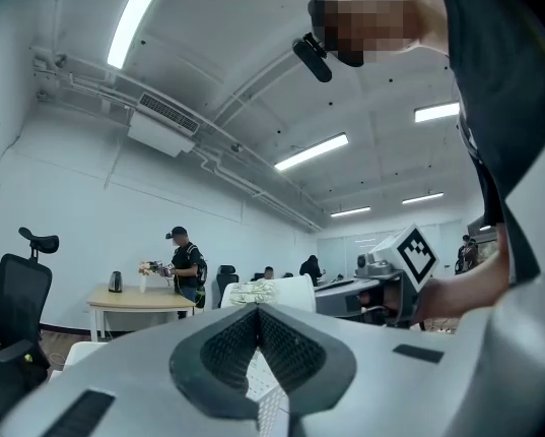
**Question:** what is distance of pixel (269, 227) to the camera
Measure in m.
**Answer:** 4.17

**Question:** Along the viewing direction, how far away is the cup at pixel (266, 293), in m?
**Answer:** 0.15

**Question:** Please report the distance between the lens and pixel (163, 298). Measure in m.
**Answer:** 1.31

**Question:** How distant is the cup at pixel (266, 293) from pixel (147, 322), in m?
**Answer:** 2.66

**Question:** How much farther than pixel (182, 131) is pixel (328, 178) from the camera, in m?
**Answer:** 2.60

